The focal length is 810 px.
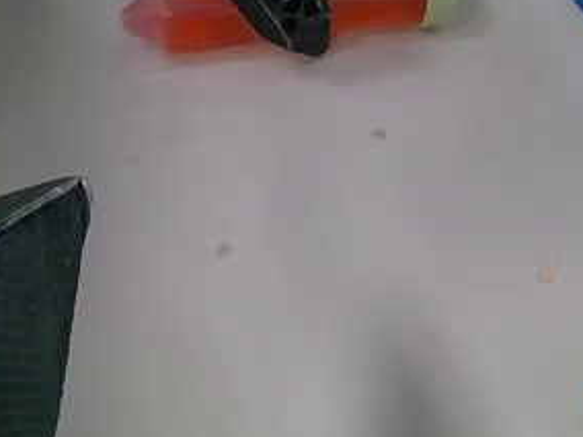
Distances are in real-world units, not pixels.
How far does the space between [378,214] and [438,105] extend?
5.2 cm

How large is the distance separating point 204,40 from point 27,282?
191mm

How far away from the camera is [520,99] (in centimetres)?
26.2

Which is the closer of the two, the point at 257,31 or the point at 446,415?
the point at 446,415

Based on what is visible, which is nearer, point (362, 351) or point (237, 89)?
point (362, 351)

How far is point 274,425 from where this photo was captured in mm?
184

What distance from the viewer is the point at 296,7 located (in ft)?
0.814

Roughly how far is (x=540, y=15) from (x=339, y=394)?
173mm

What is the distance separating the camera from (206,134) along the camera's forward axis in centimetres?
24.6

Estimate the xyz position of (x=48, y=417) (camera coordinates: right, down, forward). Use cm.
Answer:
(-2.5, 2.0, 8.5)

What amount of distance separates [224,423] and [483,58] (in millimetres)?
157

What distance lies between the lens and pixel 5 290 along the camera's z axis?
7.5 centimetres

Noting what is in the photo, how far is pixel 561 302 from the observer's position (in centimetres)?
20.8

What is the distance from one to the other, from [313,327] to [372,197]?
0.047m

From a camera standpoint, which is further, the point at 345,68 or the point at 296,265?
the point at 345,68

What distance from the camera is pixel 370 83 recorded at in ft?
0.868

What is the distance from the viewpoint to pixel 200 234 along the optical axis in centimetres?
22.1

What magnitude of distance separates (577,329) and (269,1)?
12.9 cm

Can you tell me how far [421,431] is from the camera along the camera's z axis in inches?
7.26

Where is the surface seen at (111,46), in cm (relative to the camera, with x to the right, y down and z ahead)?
(-6.1, -5.9, 27.4)

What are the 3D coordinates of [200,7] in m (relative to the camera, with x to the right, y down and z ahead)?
(-0.029, -0.067, 0.253)
